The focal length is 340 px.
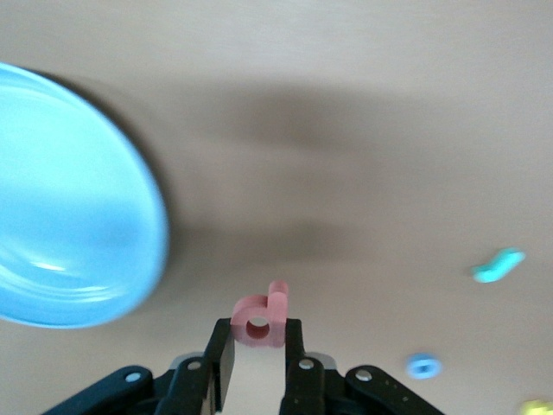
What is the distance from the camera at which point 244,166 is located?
0.23m

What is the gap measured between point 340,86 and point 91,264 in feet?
0.75

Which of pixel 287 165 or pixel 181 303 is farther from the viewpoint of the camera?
pixel 181 303

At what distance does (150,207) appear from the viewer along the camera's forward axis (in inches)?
9.05

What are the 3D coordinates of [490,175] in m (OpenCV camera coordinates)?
(0.147, -0.025, 0.231)

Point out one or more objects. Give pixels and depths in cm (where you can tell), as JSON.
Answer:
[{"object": "blue plate", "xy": [70, 217], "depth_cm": 24.8}, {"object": "pink-salmon letter", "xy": [260, 321]}]

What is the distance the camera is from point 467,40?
0.648ft

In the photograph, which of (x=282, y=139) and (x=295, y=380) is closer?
(x=295, y=380)

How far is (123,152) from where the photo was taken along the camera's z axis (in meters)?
0.22

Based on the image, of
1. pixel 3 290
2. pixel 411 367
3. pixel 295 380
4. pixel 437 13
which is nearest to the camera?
pixel 295 380

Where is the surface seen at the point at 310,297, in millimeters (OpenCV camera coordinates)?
(26, 72, 278)

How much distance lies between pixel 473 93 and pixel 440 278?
141mm

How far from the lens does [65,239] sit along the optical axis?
0.26m

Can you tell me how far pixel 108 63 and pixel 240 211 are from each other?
0.420 feet

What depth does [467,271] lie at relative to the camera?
263mm

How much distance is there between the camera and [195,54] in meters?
0.20

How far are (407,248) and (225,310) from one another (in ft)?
0.52

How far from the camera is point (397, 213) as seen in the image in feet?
0.80
